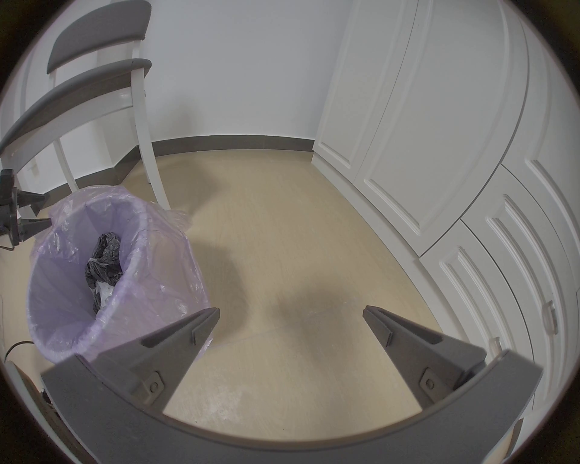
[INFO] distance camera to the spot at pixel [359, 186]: 0.608 metres
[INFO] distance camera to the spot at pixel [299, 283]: 0.385 metres
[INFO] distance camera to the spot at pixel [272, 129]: 0.895 metres
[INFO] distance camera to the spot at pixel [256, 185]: 0.644 metres
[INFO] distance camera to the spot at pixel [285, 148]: 1.021 metres
